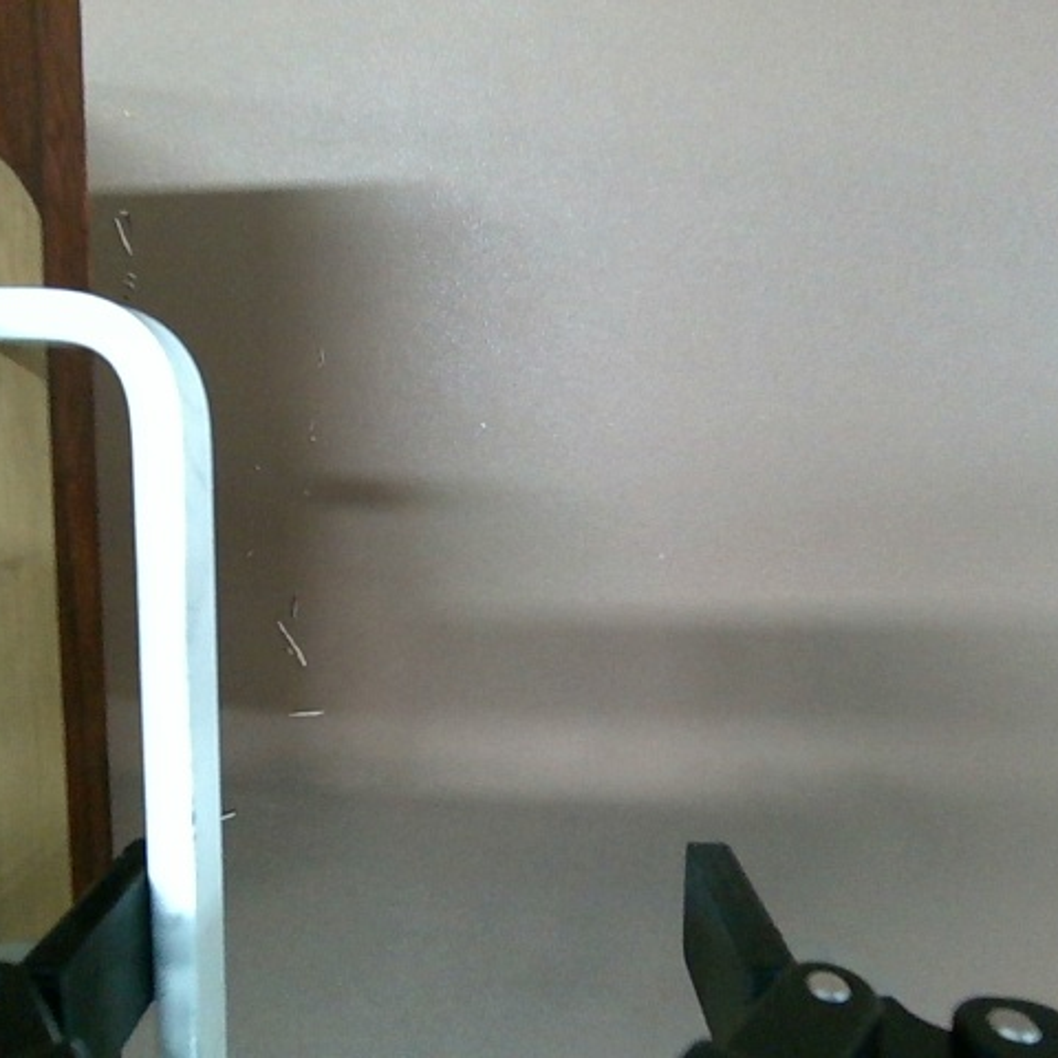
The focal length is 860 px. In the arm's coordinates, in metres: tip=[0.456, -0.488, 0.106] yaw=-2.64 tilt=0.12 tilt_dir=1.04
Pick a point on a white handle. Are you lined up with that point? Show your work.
White handle: pixel (170, 446)
Spot straight below the gripper: (493, 680)
Offset right in the image ≈ -0.030 m
Offset up in the image ≈ 0.082 m
Image right, in the arm's axes = (cos(yaw), sin(yaw)) = (cos(-2.64), sin(-2.64)) = (-0.877, -0.481)
Image up, in the arm's axes = (-sin(yaw), cos(yaw)) = (0.481, -0.877)
Move = offset right × image right + offset up × image up = -0.030 × (-0.877, -0.481) + 0.082 × (0.481, -0.877) = (0.066, -0.057) m
Goal = tip + move = (0.456, -0.488) + (0.066, -0.057) = (0.522, -0.545) m
Distance to move = √(0.066² + (-0.057)²) = 0.087 m
Lined up (within 0.02 m)? 0.087 ≥ 0.02, so no
